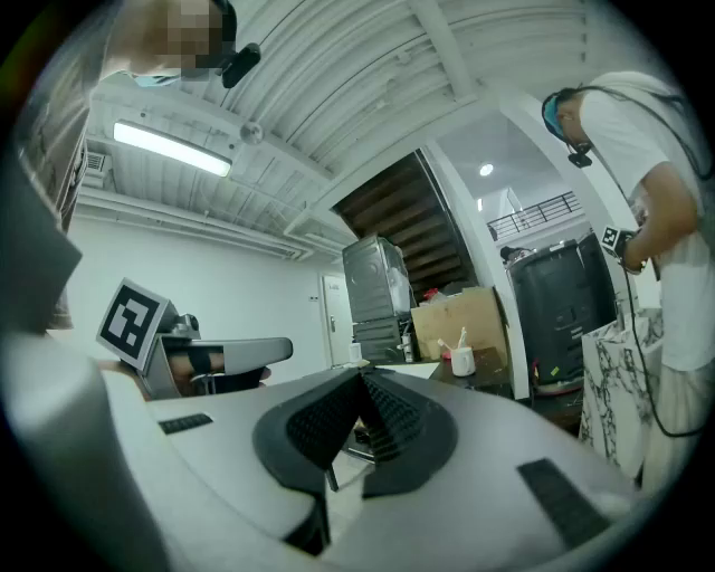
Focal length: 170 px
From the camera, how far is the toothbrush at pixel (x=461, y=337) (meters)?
roughly 0.707m

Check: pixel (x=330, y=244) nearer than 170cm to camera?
no

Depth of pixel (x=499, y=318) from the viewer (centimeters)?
roughly 77.1cm

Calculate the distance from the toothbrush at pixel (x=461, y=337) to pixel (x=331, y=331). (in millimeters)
roughly 2788mm

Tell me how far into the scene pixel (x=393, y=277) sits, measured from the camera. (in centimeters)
roughly 157.0cm

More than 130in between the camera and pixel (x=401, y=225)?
no

